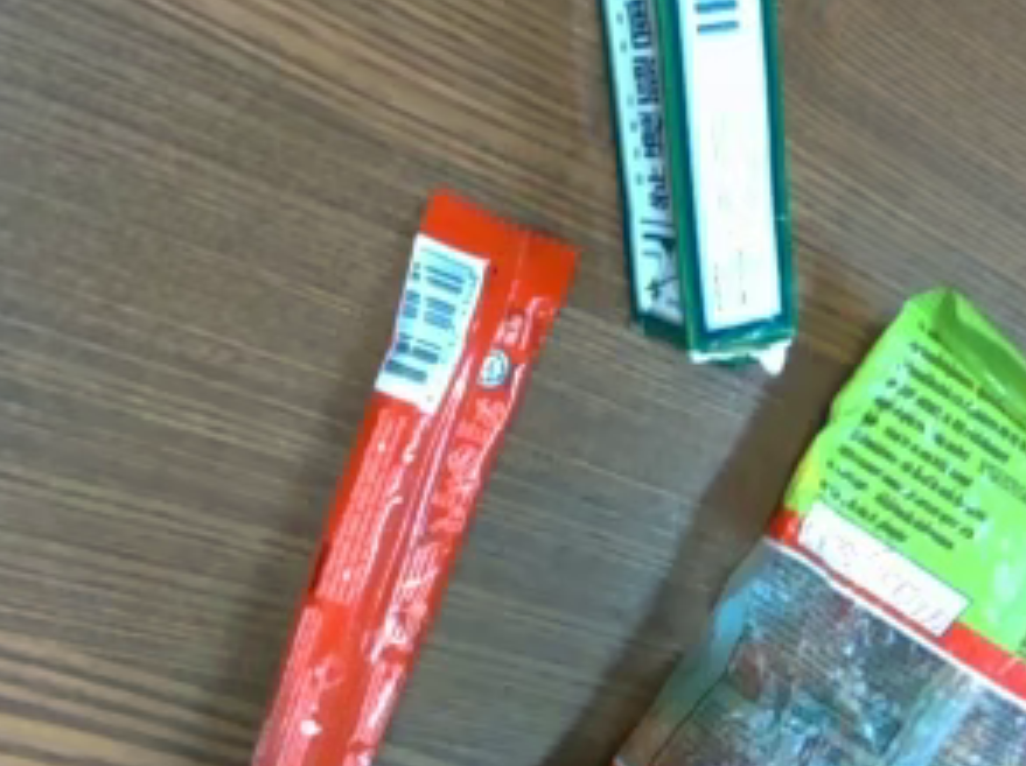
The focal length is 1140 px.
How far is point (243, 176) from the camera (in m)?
0.220
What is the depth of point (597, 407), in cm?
25.6
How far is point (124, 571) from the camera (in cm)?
22.4
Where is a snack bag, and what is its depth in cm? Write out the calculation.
Location: (491, 271)
Opposite edges: (324, 545), (442, 589)
Apparent size = √((442 − 324)² + (589 − 545)²) = 126 px
Real size ≈ 2.7 cm
Depth = focal length × real size ÷ apparent size = 1140 × 2.7 ÷ 126 = 24.4 cm
